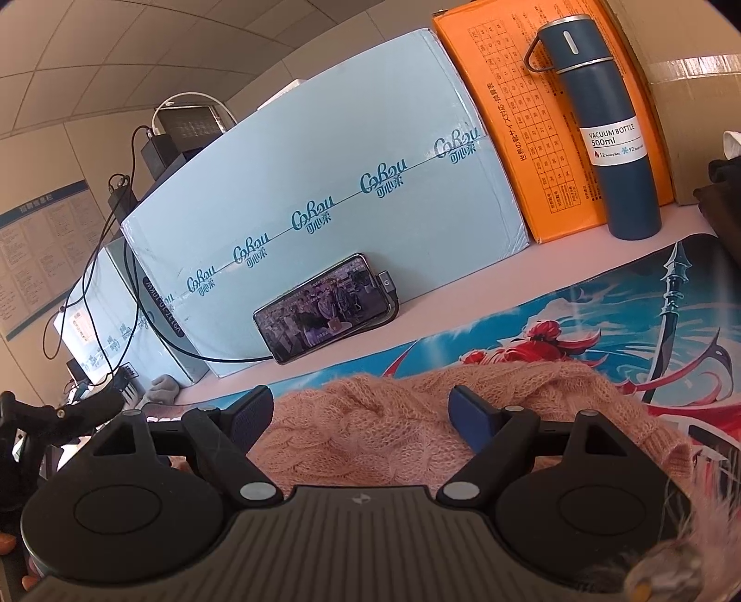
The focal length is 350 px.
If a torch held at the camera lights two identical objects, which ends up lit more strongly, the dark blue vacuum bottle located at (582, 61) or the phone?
the dark blue vacuum bottle
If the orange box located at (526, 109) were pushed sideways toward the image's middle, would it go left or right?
left
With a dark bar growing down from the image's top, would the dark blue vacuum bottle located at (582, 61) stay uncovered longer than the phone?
no
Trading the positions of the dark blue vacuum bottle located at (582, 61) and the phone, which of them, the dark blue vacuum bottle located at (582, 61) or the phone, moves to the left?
the dark blue vacuum bottle
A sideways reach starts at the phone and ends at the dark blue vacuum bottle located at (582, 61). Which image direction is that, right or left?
right
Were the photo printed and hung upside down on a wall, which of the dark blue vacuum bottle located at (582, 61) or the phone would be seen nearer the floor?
the dark blue vacuum bottle
